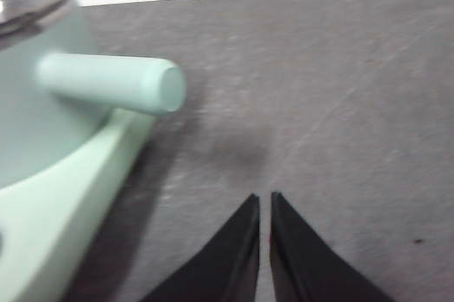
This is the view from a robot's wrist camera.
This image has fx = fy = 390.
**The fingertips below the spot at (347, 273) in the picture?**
no

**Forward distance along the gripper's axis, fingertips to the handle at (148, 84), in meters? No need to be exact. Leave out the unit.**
0.08

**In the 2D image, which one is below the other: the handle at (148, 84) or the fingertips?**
the fingertips

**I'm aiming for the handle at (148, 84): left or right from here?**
left

